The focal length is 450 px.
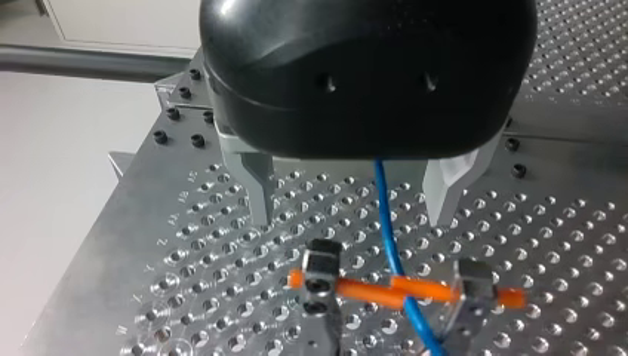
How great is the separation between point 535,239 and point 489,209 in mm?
34

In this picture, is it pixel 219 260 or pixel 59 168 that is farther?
pixel 59 168

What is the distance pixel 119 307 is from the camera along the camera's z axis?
253 mm

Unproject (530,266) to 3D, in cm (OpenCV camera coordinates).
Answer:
(12.9, 4.5, 27.5)

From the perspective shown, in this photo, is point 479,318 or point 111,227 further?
point 111,227

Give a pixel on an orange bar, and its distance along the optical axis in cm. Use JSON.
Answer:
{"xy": [362, 288], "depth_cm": 7.5}

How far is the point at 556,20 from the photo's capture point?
0.500 metres

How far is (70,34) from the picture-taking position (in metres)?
1.730

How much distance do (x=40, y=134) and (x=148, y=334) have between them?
1.443m

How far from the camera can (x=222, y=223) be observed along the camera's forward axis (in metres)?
0.295

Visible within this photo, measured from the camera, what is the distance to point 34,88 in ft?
5.221

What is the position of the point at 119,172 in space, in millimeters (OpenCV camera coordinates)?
(-158, -15, 358)

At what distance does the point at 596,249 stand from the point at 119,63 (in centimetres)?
47.3

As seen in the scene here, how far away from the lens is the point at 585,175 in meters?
0.331

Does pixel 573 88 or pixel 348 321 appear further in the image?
pixel 573 88

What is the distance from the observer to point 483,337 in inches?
9.57

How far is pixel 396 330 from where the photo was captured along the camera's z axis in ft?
0.806

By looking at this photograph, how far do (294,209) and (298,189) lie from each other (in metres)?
0.020
